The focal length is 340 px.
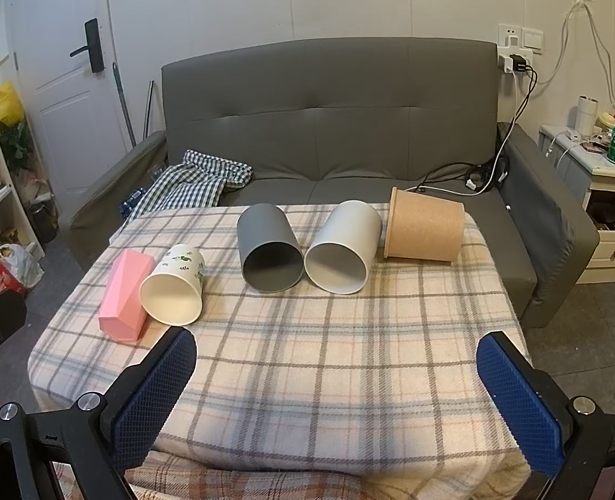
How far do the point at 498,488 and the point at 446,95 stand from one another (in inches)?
38.78

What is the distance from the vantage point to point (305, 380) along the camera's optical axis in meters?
0.290

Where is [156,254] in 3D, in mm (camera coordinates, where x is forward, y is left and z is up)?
(476, 230, -9)

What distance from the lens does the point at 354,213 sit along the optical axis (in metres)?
0.381

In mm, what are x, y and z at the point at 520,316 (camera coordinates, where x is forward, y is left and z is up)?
(691, -513, -169)

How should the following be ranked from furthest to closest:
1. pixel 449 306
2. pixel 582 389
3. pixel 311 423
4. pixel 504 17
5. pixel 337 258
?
1. pixel 504 17
2. pixel 582 389
3. pixel 337 258
4. pixel 449 306
5. pixel 311 423

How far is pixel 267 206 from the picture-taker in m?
0.423

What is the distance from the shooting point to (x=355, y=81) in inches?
36.36

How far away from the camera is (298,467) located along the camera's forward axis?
0.228 m

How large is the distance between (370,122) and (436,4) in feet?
1.546

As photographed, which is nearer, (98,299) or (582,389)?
(98,299)

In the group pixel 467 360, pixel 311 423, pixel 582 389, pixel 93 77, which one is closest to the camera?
pixel 311 423

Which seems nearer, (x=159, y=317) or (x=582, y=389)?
(x=159, y=317)

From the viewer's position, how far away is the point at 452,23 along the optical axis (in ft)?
2.728

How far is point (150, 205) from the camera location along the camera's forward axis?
939mm

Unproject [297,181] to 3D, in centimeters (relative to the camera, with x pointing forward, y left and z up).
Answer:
(108.0, 3.4, 22.1)

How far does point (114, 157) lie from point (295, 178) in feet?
3.272

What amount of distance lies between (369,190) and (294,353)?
0.754 meters

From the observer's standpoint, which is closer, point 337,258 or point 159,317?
point 159,317

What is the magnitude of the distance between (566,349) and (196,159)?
4.402 ft

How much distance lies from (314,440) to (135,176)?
1.099 m

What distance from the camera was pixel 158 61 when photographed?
1099 mm

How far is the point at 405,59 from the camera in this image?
857 mm
